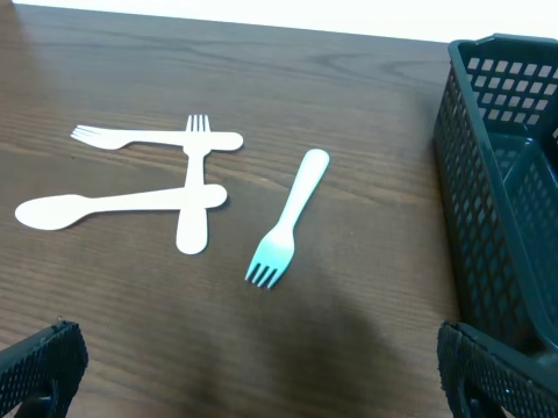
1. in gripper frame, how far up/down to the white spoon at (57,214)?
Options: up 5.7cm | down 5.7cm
down 5.7cm
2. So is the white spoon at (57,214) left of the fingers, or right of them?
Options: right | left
left
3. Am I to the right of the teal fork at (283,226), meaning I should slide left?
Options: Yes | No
No
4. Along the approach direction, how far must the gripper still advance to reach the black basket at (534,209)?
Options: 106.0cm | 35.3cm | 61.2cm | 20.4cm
20.4cm
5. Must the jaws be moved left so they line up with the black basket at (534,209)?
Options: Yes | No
No
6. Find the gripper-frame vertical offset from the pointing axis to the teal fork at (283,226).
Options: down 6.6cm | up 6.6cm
down 6.6cm
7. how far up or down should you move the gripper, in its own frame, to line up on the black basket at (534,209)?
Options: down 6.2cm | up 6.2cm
down 6.2cm
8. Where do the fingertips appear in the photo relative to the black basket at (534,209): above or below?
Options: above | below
below
